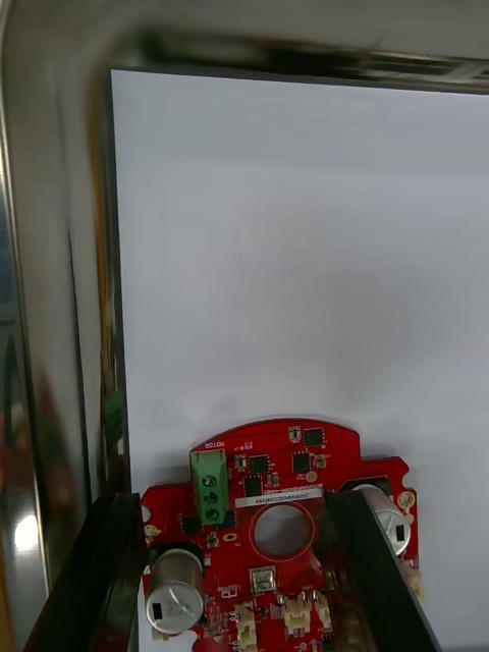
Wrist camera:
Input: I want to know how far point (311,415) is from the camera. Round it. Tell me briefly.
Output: Looks like 13 centimetres.
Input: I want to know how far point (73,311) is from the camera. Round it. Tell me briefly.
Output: Looks like 10 centimetres.
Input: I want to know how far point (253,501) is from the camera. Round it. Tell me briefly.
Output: Looks like 13 centimetres.
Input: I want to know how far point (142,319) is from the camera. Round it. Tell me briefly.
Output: Looks like 11 centimetres.
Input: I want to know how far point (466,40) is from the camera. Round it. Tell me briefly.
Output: Looks like 9 centimetres.
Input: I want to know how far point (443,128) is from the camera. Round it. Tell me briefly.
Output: Looks like 11 centimetres.
